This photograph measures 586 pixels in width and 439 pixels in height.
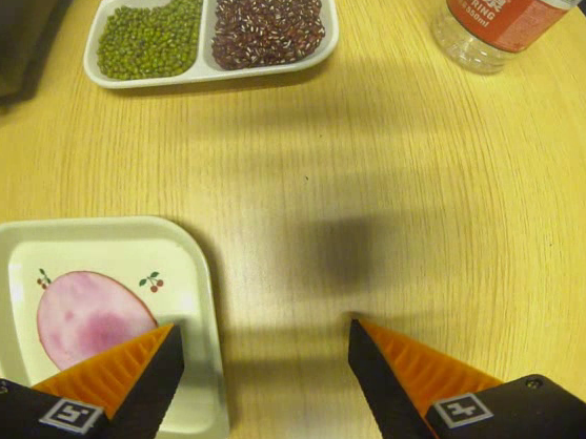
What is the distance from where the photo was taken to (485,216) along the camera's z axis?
0.162m

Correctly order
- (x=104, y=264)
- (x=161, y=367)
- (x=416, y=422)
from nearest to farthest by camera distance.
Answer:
(x=416, y=422) < (x=161, y=367) < (x=104, y=264)

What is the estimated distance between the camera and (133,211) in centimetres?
15.8

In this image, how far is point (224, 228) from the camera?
0.520ft

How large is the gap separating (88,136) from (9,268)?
0.108 m

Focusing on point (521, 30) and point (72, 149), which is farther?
point (72, 149)

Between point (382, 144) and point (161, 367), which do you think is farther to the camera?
point (382, 144)

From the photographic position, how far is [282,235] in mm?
159

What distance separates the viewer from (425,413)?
0.255 feet

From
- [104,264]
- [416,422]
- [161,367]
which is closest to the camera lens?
[416,422]

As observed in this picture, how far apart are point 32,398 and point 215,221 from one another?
120 millimetres

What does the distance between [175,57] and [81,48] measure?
8.9cm

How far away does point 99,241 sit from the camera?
6.11 inches

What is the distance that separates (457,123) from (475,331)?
130mm

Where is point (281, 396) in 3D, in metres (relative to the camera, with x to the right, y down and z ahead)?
(-0.003, 0.103, 0.150)

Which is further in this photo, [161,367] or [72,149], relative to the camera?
[72,149]

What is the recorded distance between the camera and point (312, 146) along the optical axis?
164mm

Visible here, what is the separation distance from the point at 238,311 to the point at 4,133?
0.685ft

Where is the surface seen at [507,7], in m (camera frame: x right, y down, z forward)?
(0.113, -0.114, 0.109)

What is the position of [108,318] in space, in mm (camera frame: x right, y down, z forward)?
(-92, 60, 146)

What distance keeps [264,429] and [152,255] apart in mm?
121

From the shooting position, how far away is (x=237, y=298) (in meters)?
0.155

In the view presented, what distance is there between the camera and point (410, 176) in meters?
0.163
